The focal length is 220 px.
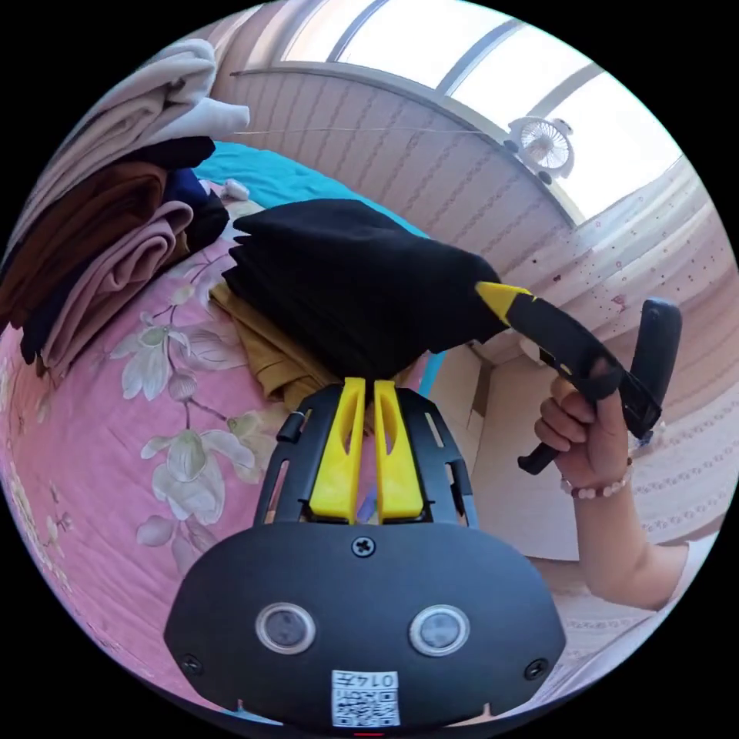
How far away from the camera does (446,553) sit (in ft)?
0.140

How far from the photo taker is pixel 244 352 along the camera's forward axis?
163 millimetres

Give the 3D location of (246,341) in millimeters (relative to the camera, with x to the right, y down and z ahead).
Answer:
(-106, -31, 163)

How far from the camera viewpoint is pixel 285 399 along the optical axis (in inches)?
6.39

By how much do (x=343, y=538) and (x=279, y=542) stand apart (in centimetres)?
1.7

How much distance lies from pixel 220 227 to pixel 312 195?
0.235 m

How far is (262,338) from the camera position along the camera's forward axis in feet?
0.549

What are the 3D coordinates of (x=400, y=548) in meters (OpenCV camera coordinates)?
(0.007, 0.043, 0.045)

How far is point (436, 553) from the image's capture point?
1.69 inches

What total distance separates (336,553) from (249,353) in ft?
0.529

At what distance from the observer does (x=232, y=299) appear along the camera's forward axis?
0.167 m

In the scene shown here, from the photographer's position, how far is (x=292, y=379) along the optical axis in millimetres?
163

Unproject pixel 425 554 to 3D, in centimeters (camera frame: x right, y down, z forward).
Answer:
(1.3, 4.5, 4.3)

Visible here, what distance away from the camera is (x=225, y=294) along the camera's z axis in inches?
6.56

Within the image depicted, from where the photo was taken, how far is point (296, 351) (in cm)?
16.9
